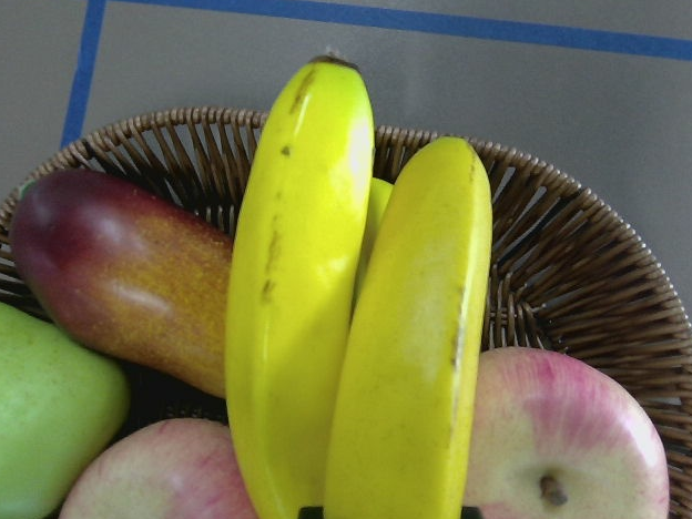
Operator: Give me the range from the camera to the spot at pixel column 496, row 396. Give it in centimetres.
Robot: Depth: 16.5 centimeters.
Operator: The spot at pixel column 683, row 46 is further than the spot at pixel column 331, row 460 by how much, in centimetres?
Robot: About 11.8 centimeters.
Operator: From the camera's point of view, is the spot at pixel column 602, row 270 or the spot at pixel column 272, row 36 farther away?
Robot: That would be the spot at pixel column 272, row 36.
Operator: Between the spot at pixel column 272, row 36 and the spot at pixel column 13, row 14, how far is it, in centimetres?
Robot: Around 14.2 centimeters, point to point.
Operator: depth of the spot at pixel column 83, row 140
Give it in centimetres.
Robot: Estimated at 22.0 centimeters.
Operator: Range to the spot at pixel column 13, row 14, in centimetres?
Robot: Roughly 27.2 centimeters from the viewpoint.
